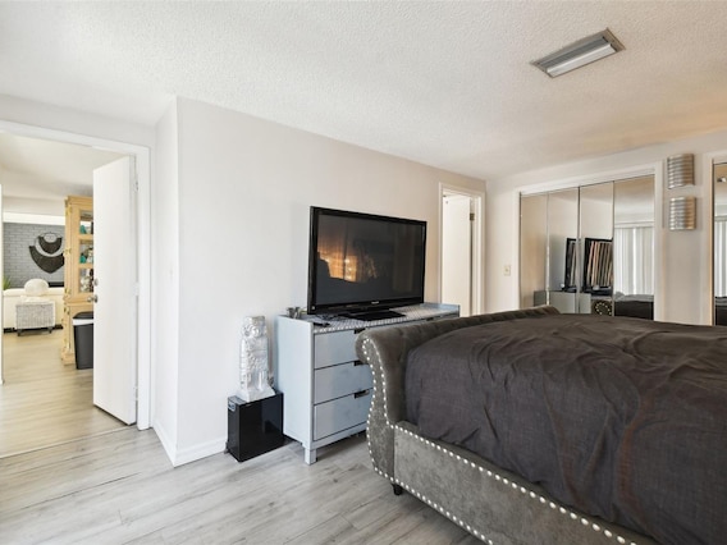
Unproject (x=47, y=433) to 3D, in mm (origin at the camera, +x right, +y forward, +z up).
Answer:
(-2357, 2873, -1205)

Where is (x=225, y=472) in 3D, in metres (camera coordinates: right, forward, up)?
(-0.84, 2.31, -1.23)

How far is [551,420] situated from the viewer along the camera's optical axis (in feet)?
4.21

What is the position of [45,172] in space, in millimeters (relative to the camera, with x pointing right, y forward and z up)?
(-3670, 4439, 1162)

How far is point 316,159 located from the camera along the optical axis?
309cm

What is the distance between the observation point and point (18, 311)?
6.91 m

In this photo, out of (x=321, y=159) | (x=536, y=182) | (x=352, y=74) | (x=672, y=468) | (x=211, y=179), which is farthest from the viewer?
(x=536, y=182)

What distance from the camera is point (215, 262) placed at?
2580 mm

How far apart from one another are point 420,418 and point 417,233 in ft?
6.64

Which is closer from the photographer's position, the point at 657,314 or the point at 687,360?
the point at 687,360

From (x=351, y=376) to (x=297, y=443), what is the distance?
0.64 metres

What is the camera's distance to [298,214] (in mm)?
2986

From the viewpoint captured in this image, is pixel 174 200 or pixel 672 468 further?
pixel 174 200

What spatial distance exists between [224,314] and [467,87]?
86.3 inches

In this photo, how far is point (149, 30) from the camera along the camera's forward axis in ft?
5.83

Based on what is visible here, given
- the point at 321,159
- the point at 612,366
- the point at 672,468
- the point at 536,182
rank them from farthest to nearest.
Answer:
the point at 536,182 → the point at 321,159 → the point at 612,366 → the point at 672,468

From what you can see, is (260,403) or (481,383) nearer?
(481,383)

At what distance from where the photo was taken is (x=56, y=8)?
166cm

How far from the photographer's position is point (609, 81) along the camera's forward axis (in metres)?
2.15

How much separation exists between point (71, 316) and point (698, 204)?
22.8 feet

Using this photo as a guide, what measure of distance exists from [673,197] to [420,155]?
7.62 feet

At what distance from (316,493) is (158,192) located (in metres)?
2.42

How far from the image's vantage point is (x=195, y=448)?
8.13 feet
